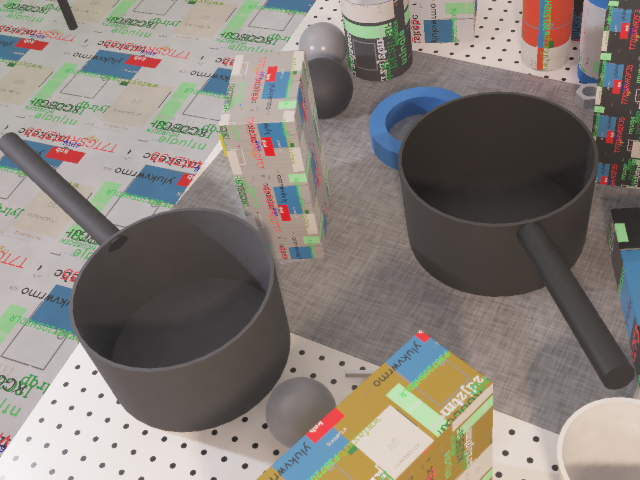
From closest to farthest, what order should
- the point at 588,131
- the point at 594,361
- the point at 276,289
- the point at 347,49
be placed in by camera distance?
1. the point at 594,361
2. the point at 276,289
3. the point at 588,131
4. the point at 347,49

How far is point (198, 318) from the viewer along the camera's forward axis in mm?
798

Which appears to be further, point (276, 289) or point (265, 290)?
point (265, 290)

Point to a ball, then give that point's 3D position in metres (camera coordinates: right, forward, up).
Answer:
(330, 87), at (0.011, 0.918, 0.160)

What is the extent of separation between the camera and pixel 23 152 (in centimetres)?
81.0

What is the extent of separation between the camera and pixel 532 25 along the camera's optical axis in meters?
0.929

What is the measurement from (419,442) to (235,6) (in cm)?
225.4

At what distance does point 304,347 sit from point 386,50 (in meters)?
0.370

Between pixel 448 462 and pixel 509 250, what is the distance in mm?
232

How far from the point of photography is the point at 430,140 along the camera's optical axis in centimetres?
82.5

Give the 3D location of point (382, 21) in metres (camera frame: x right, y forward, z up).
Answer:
(0.067, 0.931, 0.233)

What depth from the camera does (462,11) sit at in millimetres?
993

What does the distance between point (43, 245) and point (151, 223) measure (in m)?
1.354

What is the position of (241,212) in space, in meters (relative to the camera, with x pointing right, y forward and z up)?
(-0.080, 0.887, 0.028)

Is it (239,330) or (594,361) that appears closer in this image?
(594,361)

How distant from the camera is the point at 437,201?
0.853 metres

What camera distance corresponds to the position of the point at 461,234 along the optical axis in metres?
0.720

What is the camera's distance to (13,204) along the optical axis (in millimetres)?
2139
